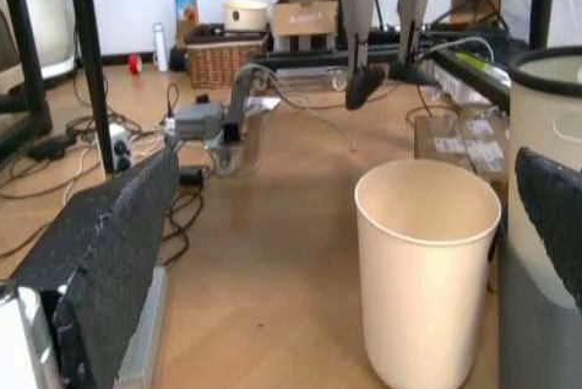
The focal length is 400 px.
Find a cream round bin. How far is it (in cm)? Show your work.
Location: (425, 275)
Opposite edges: (360, 279), (485, 279)
Apparent size = 485 - 360 = 125 px
Actual size ≈ 18.6 cm
Depth = focal length * actual size / apparent size = 400 * 18.6 / 125 = 59.5 cm
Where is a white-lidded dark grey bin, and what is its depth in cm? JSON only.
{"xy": [554, 358], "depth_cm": 49.4}
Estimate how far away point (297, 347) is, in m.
0.76
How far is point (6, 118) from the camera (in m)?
1.85
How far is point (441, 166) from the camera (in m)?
0.72
